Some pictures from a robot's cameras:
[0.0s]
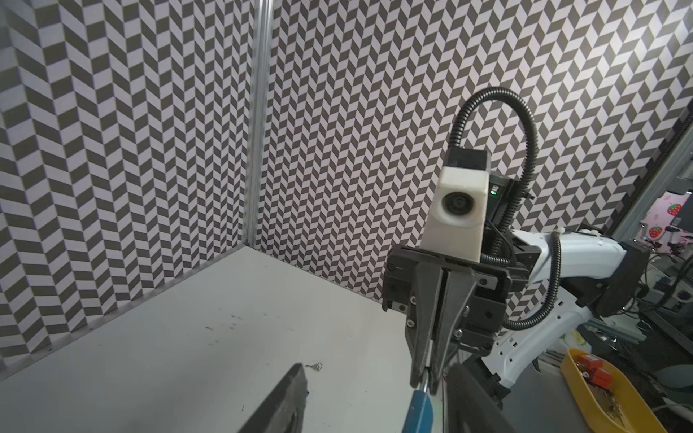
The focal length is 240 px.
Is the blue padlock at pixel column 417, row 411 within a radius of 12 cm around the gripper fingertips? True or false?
True
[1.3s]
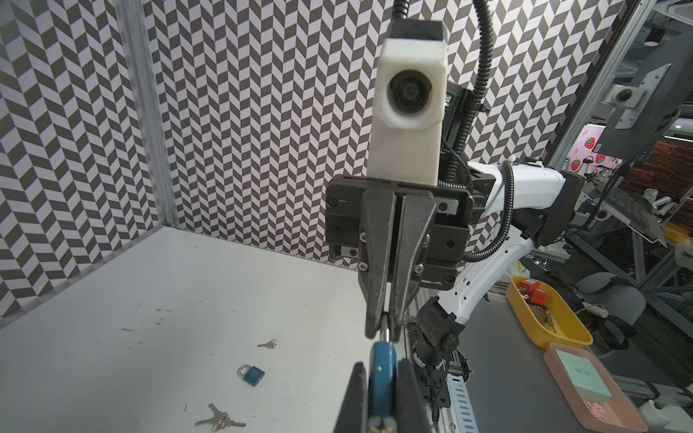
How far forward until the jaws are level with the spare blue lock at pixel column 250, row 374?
22.0 cm
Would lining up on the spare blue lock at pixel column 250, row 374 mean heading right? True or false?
False
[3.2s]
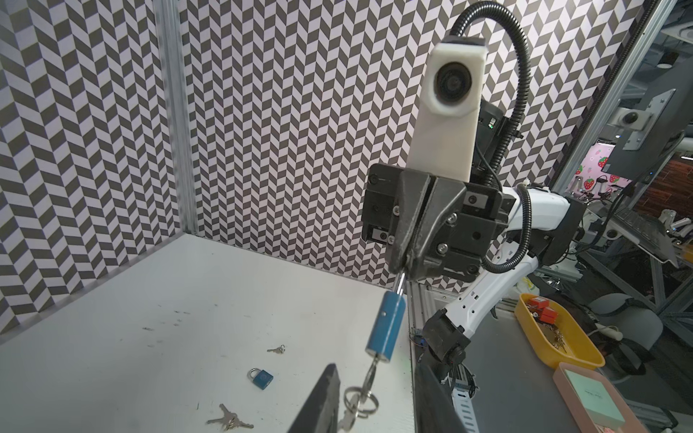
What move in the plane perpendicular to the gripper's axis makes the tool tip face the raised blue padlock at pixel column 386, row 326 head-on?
0.6 cm right, 1.6 cm up
